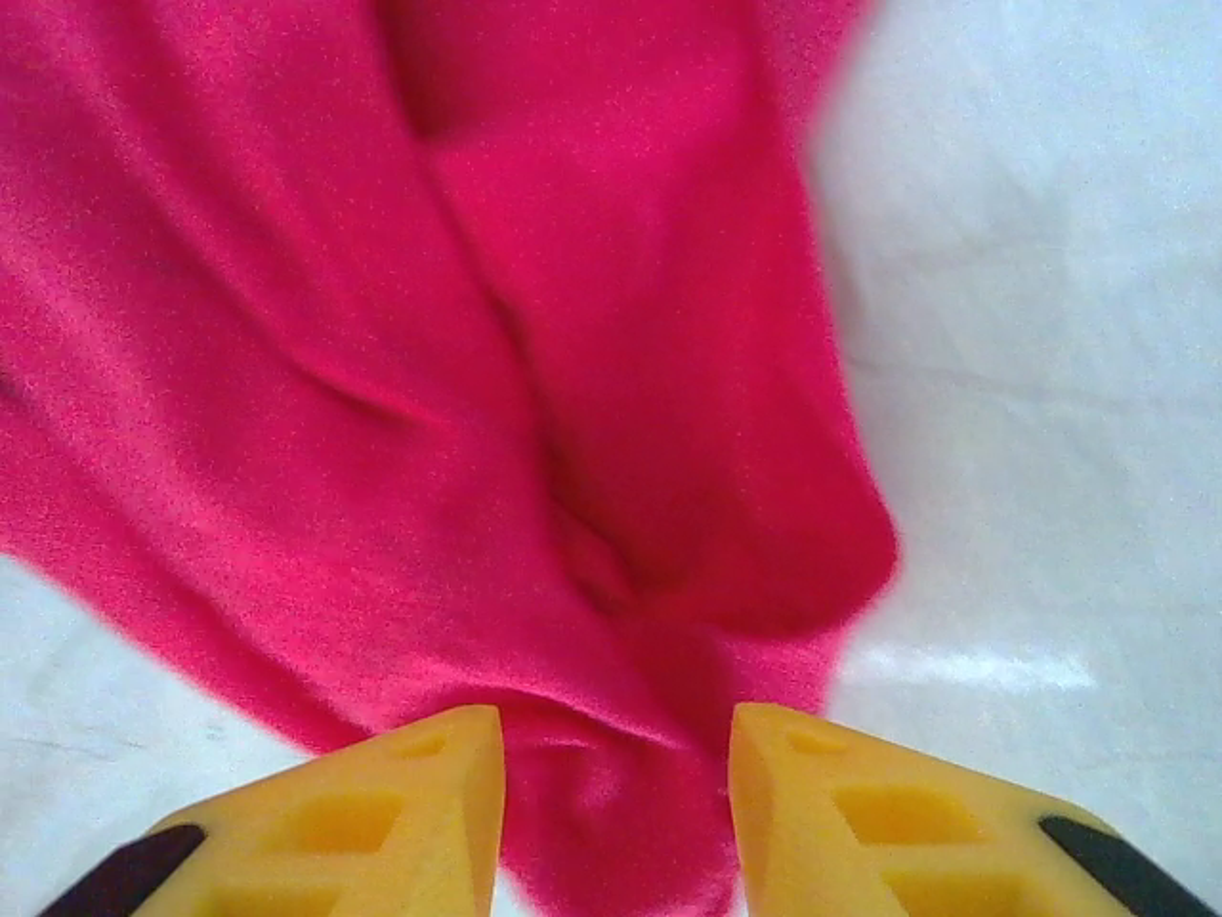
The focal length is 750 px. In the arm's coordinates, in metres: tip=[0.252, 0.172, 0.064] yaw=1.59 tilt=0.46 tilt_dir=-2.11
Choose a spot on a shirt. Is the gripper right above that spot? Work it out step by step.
Shirt: pixel (611, 574)
Spot straight below the gripper: (721, 593)
Offset right in the image: about -0.021 m
Offset up in the image: about 0.001 m
Image right, in the arm's axes = (cos(yaw), sin(yaw)) = (cos(1.59), sin(1.59)) = (-0.019, 1.000)
Image up, in the arm's axes = (-sin(yaw), cos(yaw)) = (-1.000, -0.019)
Move = offset right * image right + offset up * image up = -0.021 * (-0.019, 1.000) + 0.001 * (-1.000, -0.019) = (-0.001, -0.021) m
Goal = tip + move = (0.252, 0.172) + (-0.001, -0.021) = (0.251, 0.151) m
Length of the move = sqrt((-0.001)^2 + (-0.021)^2) = 0.021 m
Lined up (within 0.02 m)? 0.021 >= 0.02, so no
